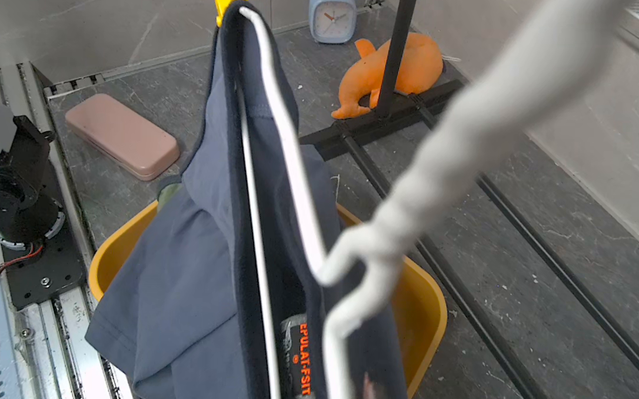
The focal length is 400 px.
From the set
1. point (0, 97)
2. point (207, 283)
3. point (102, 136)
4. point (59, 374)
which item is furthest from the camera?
point (0, 97)

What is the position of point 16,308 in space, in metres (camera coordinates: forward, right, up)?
(0.495, -0.335, -0.112)

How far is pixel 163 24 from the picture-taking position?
770 millimetres

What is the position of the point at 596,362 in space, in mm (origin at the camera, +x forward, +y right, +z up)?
(488, 363, -200)

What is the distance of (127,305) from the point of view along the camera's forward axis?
0.425 m

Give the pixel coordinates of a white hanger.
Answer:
(259, 248)

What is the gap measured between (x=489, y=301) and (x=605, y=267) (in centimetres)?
20.8

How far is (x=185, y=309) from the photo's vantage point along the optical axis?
1.146 ft

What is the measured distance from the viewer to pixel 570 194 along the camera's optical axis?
0.630 metres

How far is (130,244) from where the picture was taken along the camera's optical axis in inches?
19.17

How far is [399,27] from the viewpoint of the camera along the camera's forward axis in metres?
0.521

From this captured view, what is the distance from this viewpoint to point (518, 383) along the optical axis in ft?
1.405

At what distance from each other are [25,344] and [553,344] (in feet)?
2.052

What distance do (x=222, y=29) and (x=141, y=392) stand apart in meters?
0.283

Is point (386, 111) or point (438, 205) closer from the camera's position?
point (438, 205)

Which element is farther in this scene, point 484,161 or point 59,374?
point 59,374

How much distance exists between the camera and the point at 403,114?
2.191 ft

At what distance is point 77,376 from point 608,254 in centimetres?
72.2
